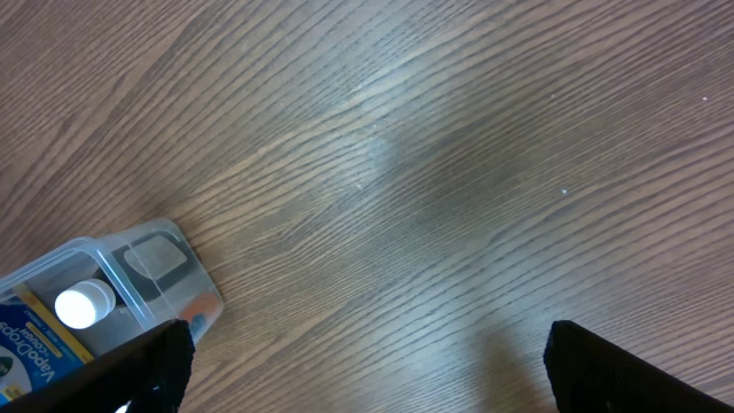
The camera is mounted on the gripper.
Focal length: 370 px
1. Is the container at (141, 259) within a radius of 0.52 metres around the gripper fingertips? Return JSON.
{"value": true}
